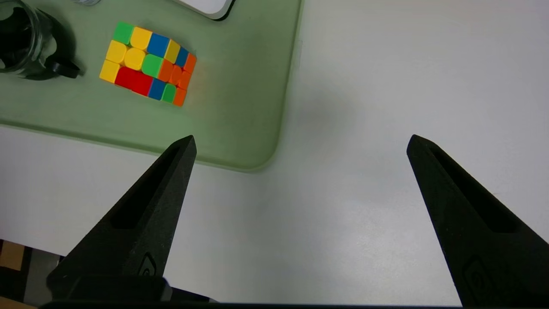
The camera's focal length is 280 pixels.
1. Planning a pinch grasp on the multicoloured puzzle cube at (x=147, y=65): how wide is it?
54 millimeters
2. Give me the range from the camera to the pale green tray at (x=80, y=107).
318 millimeters
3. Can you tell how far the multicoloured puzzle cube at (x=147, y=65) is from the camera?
243 millimeters
